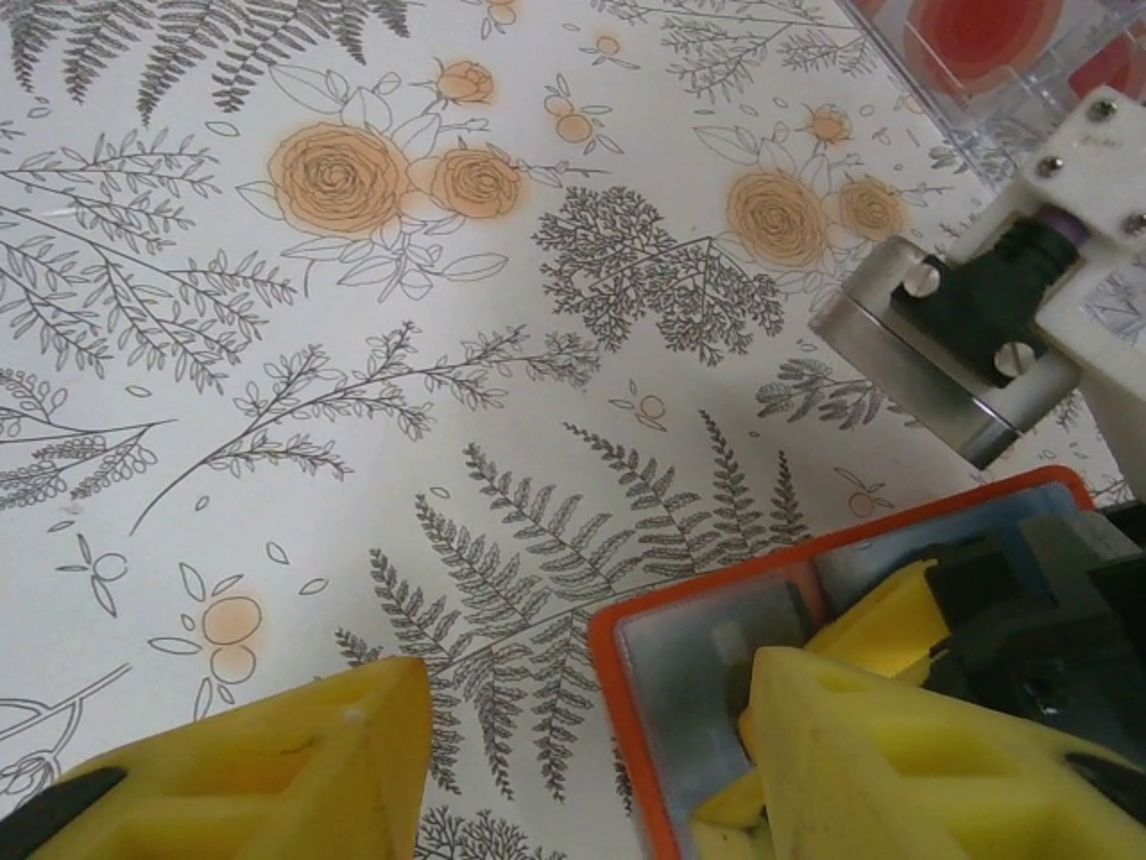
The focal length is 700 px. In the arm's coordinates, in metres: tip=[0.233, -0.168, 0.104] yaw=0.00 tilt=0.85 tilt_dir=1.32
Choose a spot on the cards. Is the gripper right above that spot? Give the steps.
Cards: pixel (994, 45)
Spot straight below the gripper: (492, 693)
Gap right in the image ≈ 0.183 m
Gap up in the image ≈ 0.234 m
Image right, in the arm's axes = (cos(yaw), sin(yaw)) = (cos(0.00), sin(0.00)) = (1.000, 0.000)
Image up, in the arm's axes = (-sin(yaw), cos(yaw)) = (0.000, 1.000)
Move = gap right × image right + gap up × image up = 0.183 × (1.000, 0.000) + 0.234 × (0.000, 1.000) = (0.183, 0.234) m
Target = tip + move = (0.233, -0.168) + (0.183, 0.234) = (0.416, 0.066) m
Length of the move = √(0.183² + 0.234²) = 0.297 m
Lined up (within 0.02 m)? 0.297 ≥ 0.02, so no
